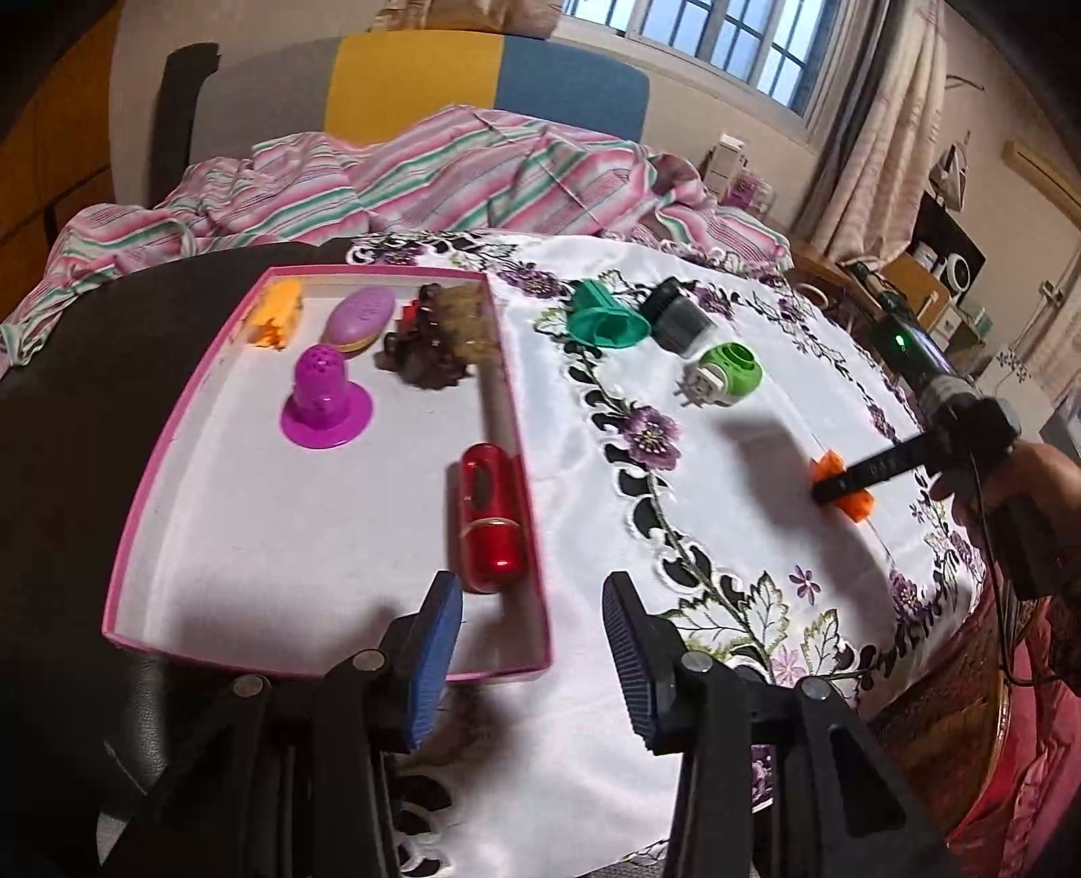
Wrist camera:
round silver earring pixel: Can't see any round silver earring.
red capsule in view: True.
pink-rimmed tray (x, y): (325, 656)
